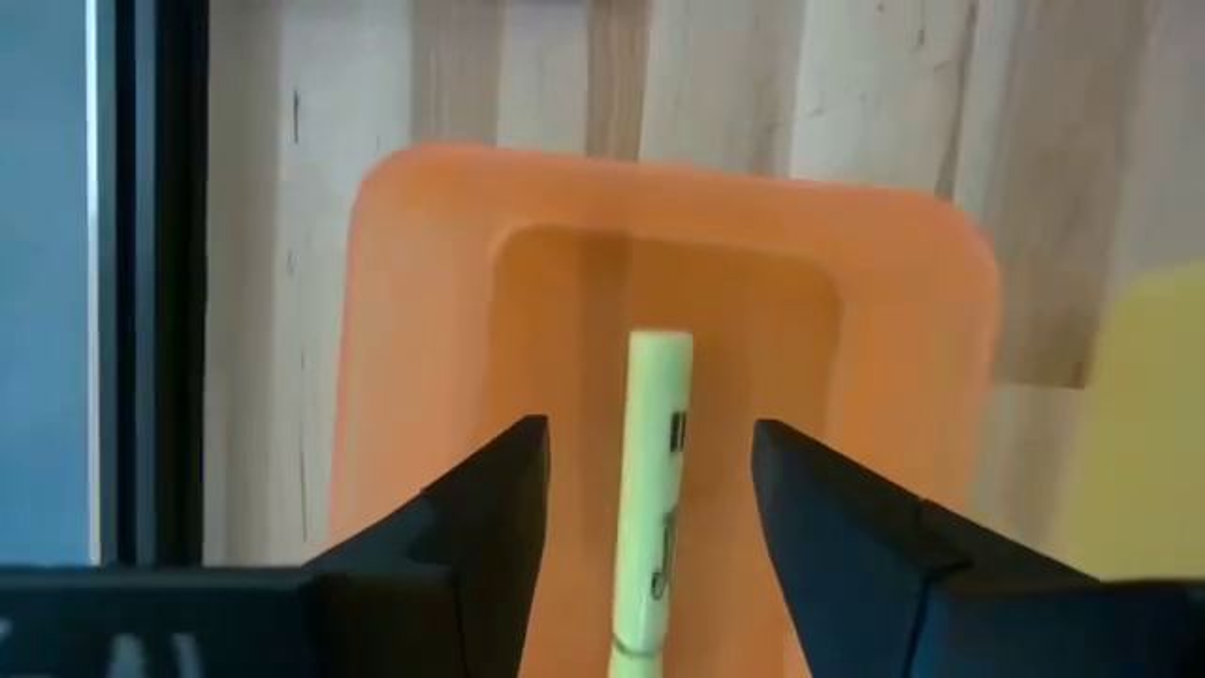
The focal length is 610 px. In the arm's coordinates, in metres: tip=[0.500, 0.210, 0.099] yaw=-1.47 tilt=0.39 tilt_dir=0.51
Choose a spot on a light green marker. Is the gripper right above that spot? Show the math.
Light green marker: pixel (659, 351)
Going straight down, the gripper lands at: (683, 410)
Offset right in the image ≈ -0.003 m
Offset up in the image ≈ 0.018 m
Image right, in the arm's axes = (cos(yaw), sin(yaw)) = (cos(-1.47), sin(-1.47)) = (0.101, -0.995)
Image up, in the arm's axes = (-sin(yaw), cos(yaw)) = (0.995, 0.101)
Move = offset right * image right + offset up * image up = -0.003 * (0.101, -0.995) + 0.018 * (0.995, 0.101) = (0.018, 0.005) m
Goal = tip + move = (0.500, 0.210) + (0.018, 0.005) = (0.518, 0.215) m
Length of the move = sqrt(0.018^2 + 0.005^2) = 0.019 m
Lined up (within 0.02 m)? 0.019 < 0.02, so yes
